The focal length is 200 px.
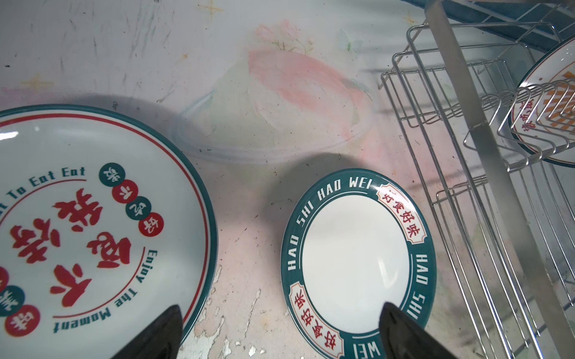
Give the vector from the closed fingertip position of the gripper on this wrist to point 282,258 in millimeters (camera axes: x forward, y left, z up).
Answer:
(88, -3, -2)

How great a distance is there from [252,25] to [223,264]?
277mm

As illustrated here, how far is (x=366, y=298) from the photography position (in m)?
0.236

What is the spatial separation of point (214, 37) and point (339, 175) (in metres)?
0.217

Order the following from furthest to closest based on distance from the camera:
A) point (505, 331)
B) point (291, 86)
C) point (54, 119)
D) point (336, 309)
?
point (505, 331) → point (291, 86) → point (336, 309) → point (54, 119)

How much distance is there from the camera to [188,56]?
233 mm

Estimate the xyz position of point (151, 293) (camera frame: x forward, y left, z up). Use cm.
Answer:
(15.9, 10.1, -7.2)

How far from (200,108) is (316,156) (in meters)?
0.144

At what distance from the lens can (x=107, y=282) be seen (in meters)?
0.154

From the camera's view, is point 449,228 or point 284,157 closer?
point 284,157

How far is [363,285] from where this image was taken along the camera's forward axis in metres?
0.238

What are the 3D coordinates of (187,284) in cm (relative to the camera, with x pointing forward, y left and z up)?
(15.8, 7.2, -6.4)

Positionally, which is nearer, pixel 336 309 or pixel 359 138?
pixel 336 309

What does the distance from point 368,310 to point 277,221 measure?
0.471ft

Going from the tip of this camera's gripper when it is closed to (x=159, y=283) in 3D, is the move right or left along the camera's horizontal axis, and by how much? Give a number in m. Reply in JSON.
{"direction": "left", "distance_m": 0.095}

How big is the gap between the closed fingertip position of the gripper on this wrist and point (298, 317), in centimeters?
10.4

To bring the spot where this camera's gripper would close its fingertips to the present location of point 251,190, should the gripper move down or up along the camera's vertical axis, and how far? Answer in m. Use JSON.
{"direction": "up", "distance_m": 0.056}

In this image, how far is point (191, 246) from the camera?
0.538 ft

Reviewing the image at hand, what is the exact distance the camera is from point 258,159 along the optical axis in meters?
0.232

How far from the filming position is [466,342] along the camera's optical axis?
0.860 ft

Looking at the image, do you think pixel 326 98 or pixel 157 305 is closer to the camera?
pixel 157 305

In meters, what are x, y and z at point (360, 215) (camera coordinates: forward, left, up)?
(0.241, -0.097, -0.022)

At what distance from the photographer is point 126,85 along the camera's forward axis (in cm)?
21.1

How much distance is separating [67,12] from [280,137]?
248mm

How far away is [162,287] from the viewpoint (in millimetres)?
160

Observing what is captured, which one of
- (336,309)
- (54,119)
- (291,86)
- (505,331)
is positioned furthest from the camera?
(505,331)

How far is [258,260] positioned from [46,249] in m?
0.165
